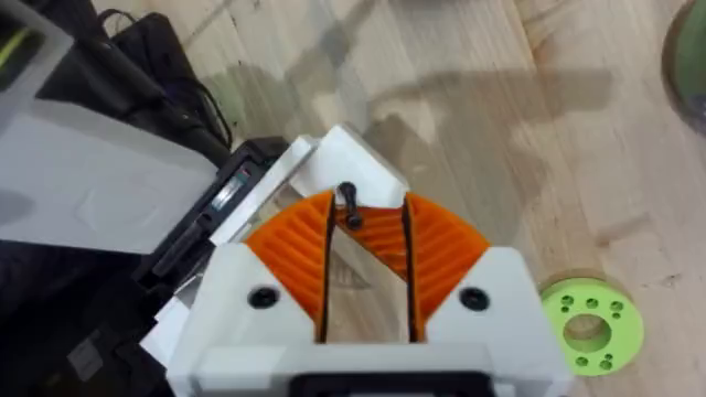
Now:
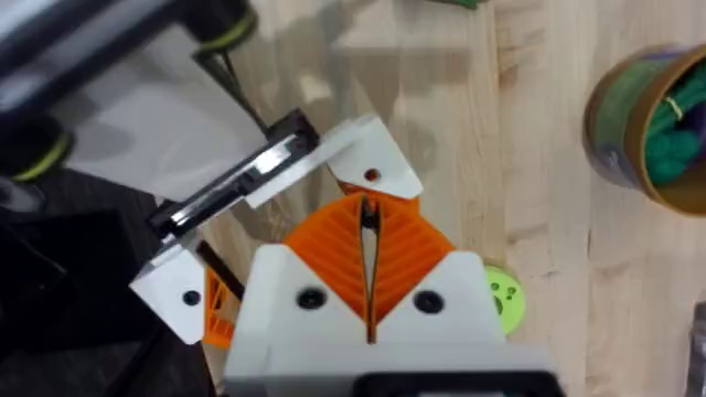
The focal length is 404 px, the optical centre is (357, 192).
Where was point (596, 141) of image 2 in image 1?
[683, 96]
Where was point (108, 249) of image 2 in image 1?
hidden
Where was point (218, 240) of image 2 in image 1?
hidden
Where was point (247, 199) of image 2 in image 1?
[211, 239]
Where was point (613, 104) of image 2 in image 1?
[690, 42]
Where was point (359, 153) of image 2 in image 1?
[324, 170]
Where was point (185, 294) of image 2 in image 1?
hidden
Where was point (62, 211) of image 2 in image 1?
hidden
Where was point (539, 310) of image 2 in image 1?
[670, 328]
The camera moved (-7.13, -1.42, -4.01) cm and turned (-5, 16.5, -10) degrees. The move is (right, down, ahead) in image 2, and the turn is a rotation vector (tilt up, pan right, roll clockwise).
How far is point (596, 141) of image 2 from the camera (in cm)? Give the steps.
In image 1: (683, 96)
Lens distortion: small
Without the rotation = (683, 96) rotated by (5, -16.5, 10) degrees = (539, 118)
Parallax in x = 539 - 596 = -57 px
Pixels from centre = 539 - 357 = 182 px
Depth = (focal length * move right - pixels from centre * move ahead) / parallax = (404 * (-7.13) - 182 * (-4.01)) / (-57) = (-2880.52 - (-729.82)) / (-57) = -2150.7 / (-57) = 37.7 cm
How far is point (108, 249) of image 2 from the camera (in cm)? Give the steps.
In image 1: hidden, so can't triangulate
Estimated depth ≈ 155.7 cm
